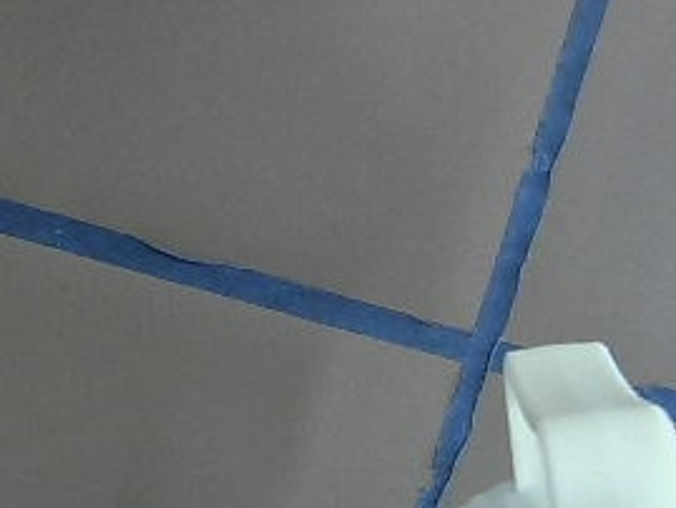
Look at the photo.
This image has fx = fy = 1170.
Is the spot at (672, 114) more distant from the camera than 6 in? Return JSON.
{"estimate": true}
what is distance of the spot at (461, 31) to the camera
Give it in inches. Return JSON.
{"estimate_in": 13.9}
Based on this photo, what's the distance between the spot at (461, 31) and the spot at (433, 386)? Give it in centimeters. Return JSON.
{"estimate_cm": 10.8}
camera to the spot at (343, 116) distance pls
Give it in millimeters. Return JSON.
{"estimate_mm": 349}
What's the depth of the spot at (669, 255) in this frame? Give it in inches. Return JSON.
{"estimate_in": 14.8}
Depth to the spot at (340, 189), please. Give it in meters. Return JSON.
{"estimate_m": 0.352}
